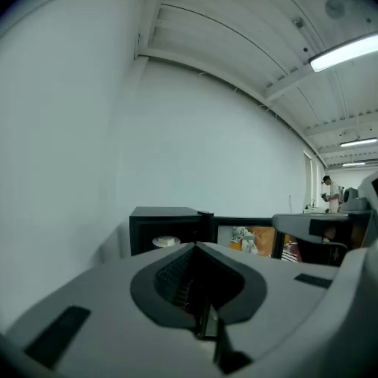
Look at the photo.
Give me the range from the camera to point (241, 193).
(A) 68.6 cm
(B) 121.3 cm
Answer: (B)
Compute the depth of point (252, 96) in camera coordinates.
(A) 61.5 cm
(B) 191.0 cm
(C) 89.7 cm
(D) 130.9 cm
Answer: (D)
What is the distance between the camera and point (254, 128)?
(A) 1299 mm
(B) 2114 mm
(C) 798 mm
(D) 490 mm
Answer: (A)
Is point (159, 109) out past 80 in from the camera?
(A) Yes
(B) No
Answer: (B)
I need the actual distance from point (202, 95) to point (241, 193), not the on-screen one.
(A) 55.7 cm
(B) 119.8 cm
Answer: (B)
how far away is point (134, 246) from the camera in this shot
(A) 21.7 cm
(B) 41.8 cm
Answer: (B)
